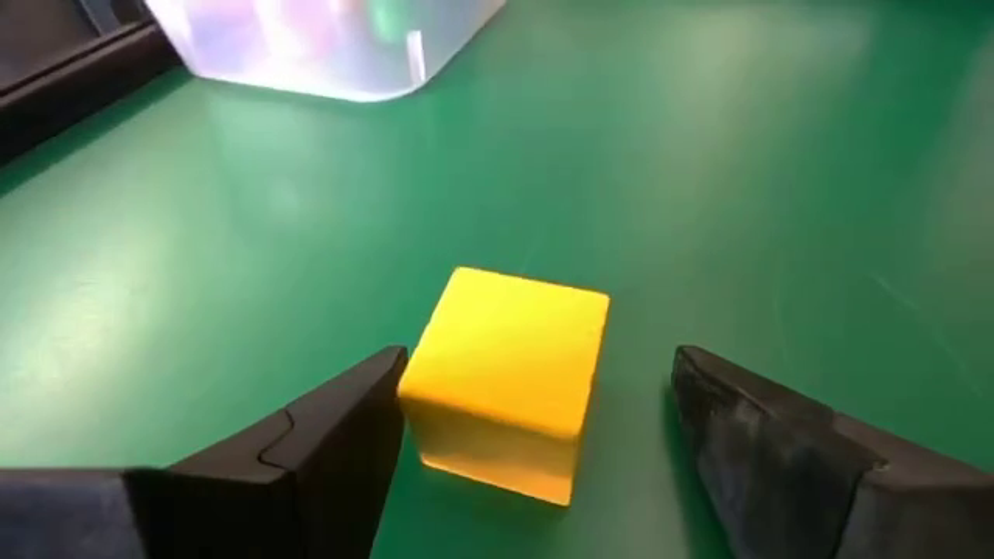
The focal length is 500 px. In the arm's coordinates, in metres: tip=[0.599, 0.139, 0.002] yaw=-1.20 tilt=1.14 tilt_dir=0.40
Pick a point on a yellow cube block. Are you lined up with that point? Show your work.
Yellow cube block: pixel (505, 381)
Where the gripper would land if it went straight down: (547, 371)
Error right in the picture ≈ -0.008 m
Error up in the picture ≈ -0.021 m
Picture right, in the arm's axes = (cos(yaw), sin(yaw)) = (cos(-1.20), sin(-1.20)) = (0.362, -0.932)
Picture up, in the arm's axes = (-sin(yaw), cos(yaw)) = (0.932, 0.362)
Move = error right × picture right + error up × picture up = -0.008 × (0.362, -0.932) + (-0.021) × (0.932, 0.362) = (-0.022, 0.000) m
New position = tip + move = (0.599, 0.139) + (-0.022, 0.000) = (0.577, 0.139) m
Distance to move = √((-0.022)² + 0.000²) = 0.022 m
Lined up (within 0.02 m)? 0.022 ≥ 0.02, so no
